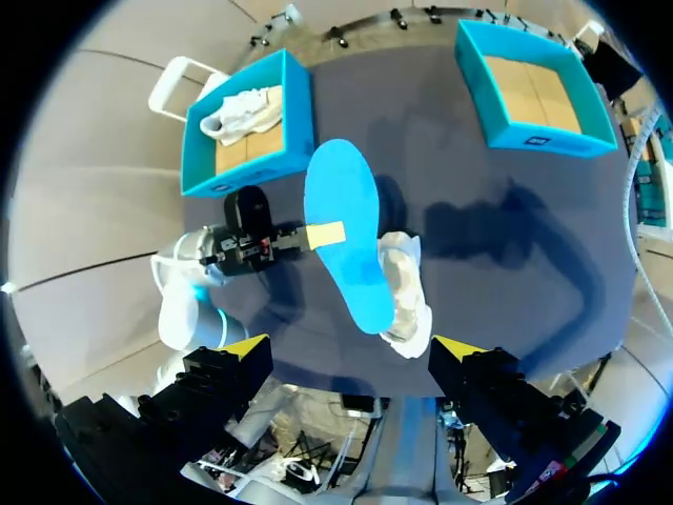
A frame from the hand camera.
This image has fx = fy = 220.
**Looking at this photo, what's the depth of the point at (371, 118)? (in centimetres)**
I'd say 44.2 cm.

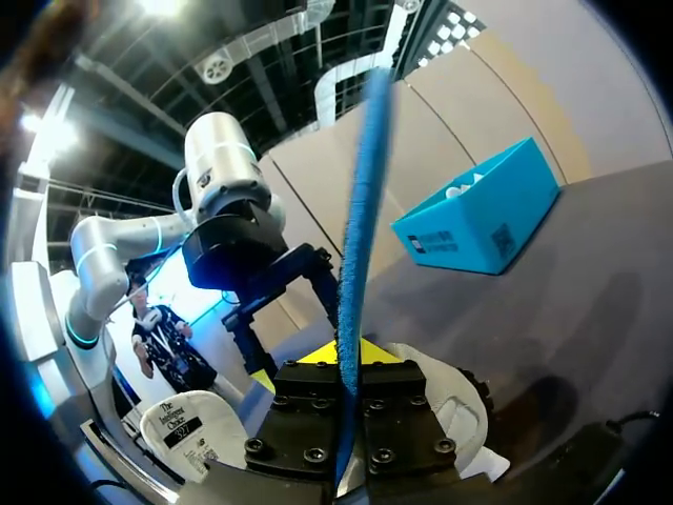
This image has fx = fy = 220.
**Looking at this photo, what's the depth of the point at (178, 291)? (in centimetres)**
I'd say 157.9 cm.

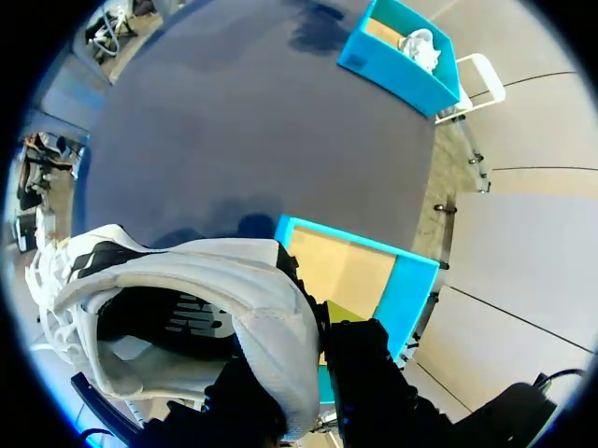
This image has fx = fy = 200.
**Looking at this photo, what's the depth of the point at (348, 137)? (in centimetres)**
I'd say 39.5 cm.

